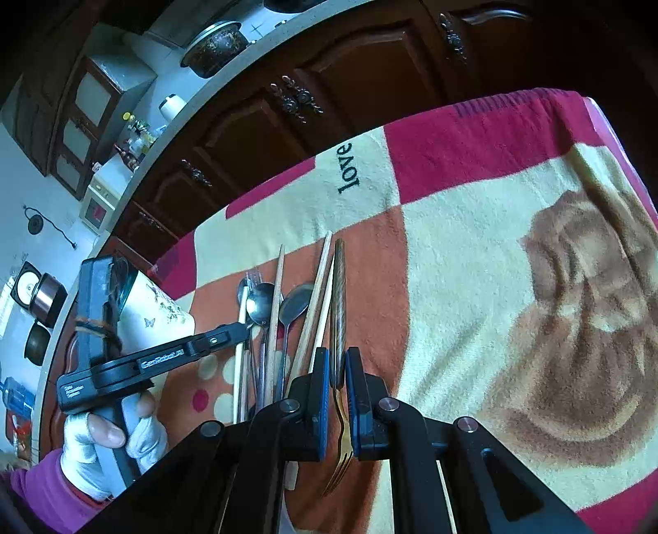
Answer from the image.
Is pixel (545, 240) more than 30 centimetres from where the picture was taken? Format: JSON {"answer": false}
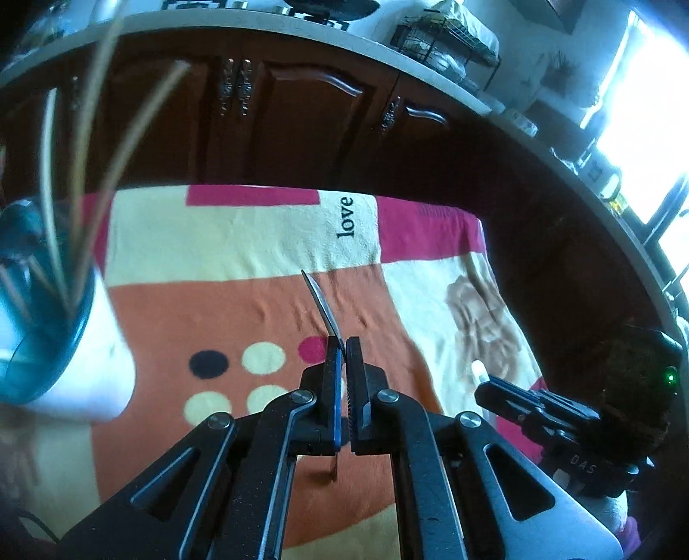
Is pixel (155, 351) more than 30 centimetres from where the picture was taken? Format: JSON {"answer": false}
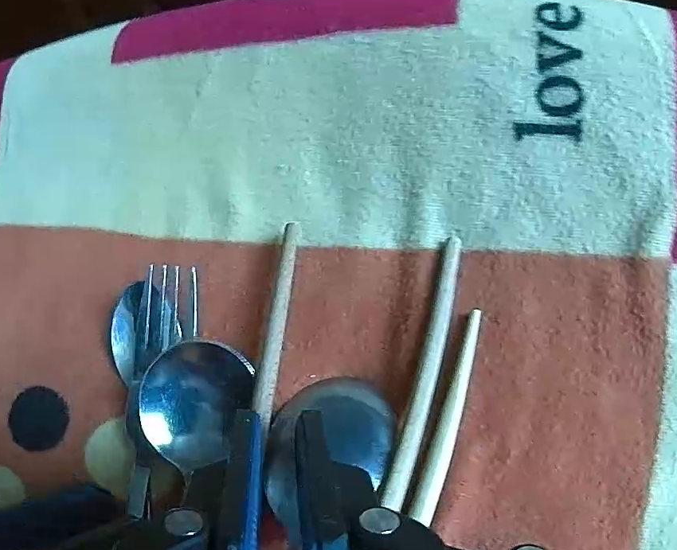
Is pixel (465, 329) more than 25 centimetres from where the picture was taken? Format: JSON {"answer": false}
